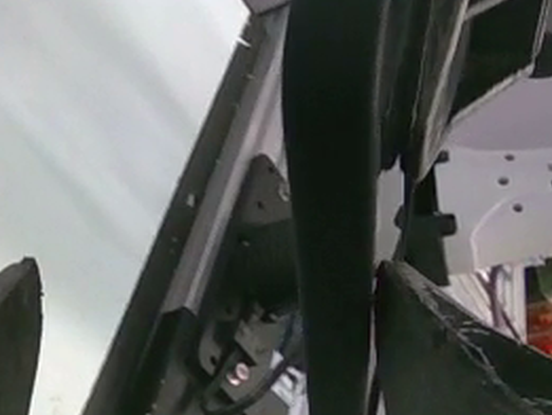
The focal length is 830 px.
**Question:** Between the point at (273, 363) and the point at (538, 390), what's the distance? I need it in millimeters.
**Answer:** 474

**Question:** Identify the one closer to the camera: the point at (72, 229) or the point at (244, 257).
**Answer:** point at (72, 229)

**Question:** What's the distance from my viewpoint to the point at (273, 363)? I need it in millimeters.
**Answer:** 556

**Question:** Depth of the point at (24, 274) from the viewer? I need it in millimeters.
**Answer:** 134

